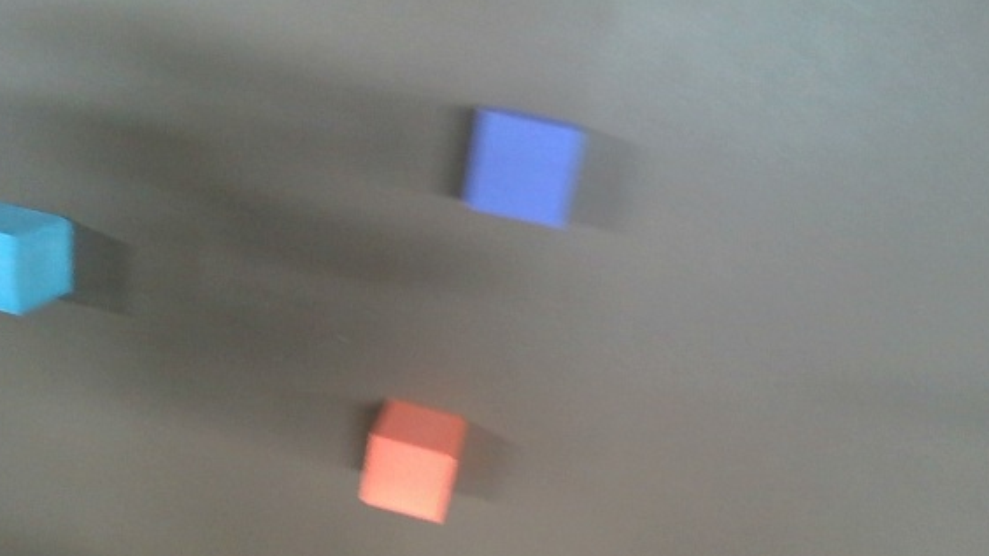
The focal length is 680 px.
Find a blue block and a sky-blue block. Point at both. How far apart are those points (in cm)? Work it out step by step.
Blue block: at (523, 163), depth ≈ 40.9 cm
Sky-blue block: at (6, 255), depth ≈ 48.0 cm
Difference across the image ≈ 36.8 cm
Depth difference = 48.0 − 40.9 = 7.1 cm
Straight-line distance = √(difference across the image² + depth difference²) = √(36.8² + 7.1²) = 37.5 cm
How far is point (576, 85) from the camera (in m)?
0.444
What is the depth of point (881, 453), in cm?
51.3
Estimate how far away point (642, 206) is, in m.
0.467
